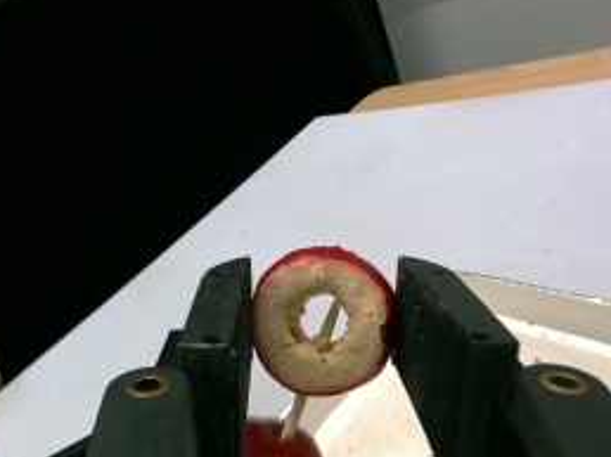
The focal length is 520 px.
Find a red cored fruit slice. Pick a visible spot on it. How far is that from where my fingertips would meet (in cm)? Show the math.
Where the fingertips would meet: at (321, 297), depth ≈ 11.2 cm
Red cored fruit slice: at (318, 363), depth ≈ 8.5 cm
Forward = object depth - fingertip depth = 8.5 - 11.2 = -2.7 cm
Right of the fingertips ≈ -0.3 cm
Down from the fingertips ≈ 0.9 cm
Straight-line distance = √(forward² + right² + down²) = √((-2.7)² + (-0.3)² + 0.9²) = 2.9 cm
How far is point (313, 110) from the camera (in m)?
1.43
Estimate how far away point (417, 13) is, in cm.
163.4
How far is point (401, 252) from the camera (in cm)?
33.1
